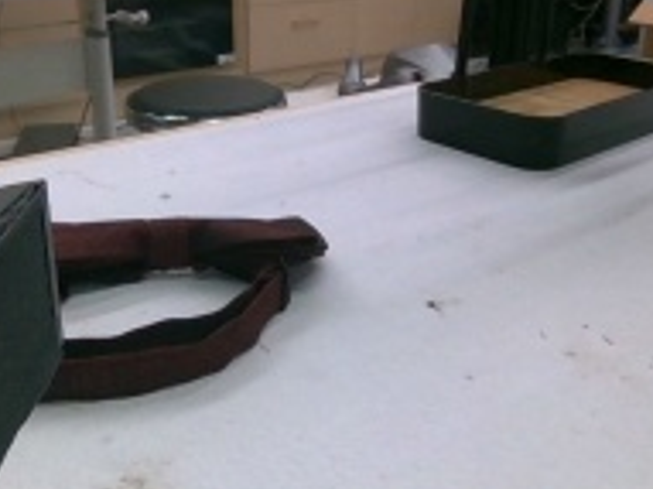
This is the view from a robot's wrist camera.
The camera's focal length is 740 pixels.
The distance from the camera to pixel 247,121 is 0.48 metres.
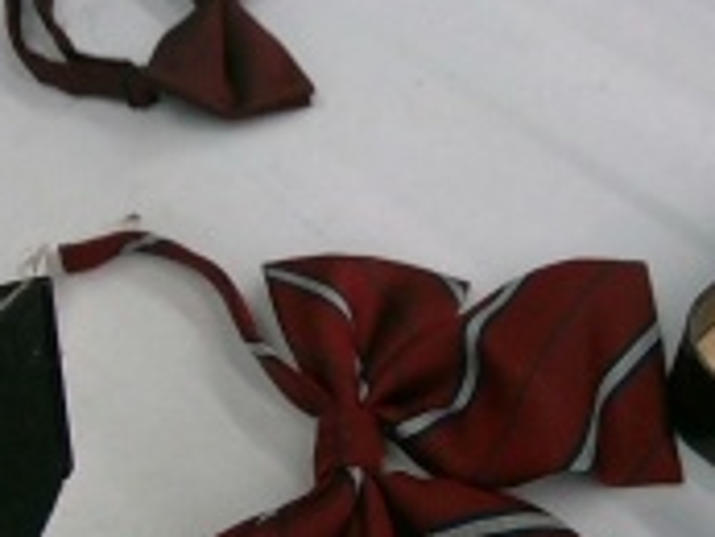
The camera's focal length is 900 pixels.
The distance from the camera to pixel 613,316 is 0.23 metres.
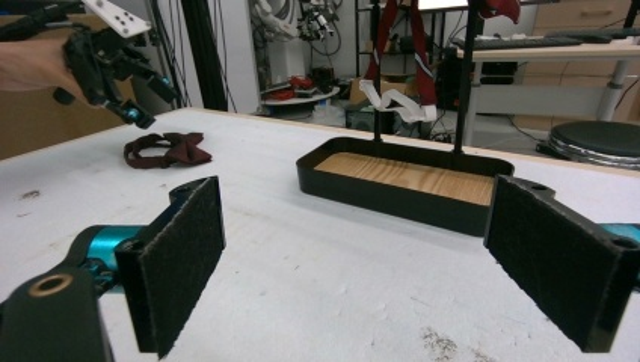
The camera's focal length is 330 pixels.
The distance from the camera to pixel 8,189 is 0.40 metres.
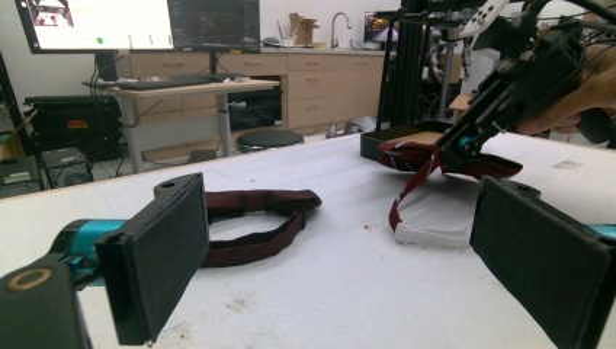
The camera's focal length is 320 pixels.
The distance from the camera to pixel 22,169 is 1.22 metres.
